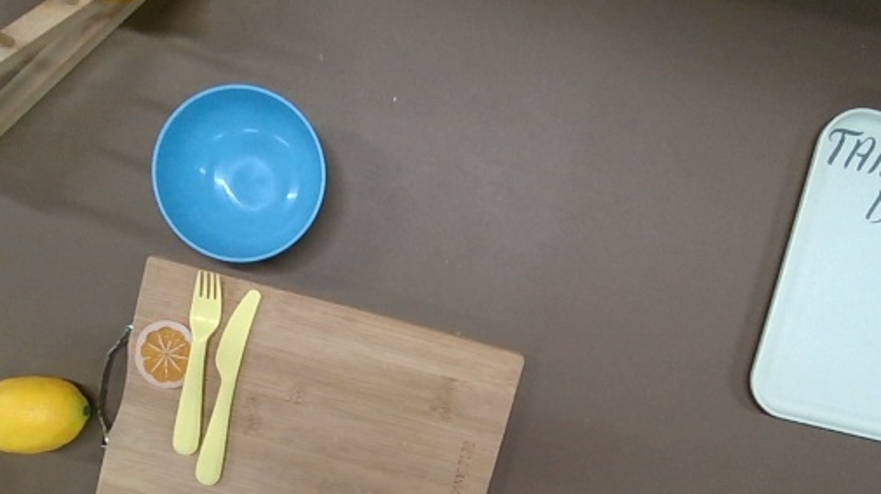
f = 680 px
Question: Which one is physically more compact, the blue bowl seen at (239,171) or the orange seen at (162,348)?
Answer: the orange

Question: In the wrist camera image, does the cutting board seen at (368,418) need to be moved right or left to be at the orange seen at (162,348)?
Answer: left

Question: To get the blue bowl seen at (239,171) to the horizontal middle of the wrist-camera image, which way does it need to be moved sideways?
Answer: right

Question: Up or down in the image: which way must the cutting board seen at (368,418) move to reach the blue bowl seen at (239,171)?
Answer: up

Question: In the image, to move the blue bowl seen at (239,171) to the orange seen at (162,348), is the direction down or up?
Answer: down

